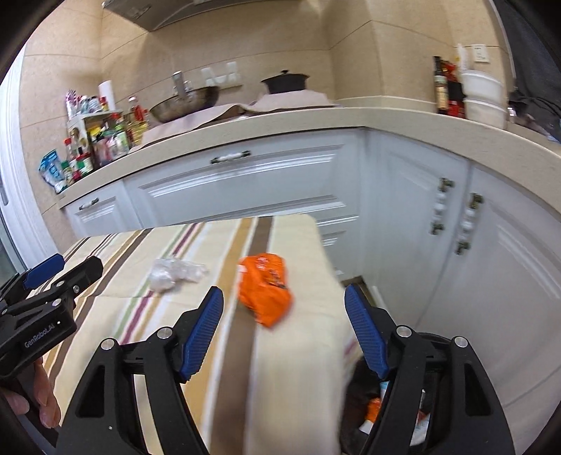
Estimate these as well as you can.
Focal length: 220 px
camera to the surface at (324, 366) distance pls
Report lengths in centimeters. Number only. 15.5
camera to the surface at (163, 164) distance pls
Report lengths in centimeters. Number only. 56.5
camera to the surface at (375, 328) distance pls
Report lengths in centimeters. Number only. 7.8
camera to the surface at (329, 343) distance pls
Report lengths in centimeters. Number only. 17.4
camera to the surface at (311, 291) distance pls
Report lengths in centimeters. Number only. 23.2
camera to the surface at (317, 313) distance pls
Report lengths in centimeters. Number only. 20.5
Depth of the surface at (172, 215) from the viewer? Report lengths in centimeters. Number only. 65.8
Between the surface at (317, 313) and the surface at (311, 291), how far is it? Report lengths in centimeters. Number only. 3.2
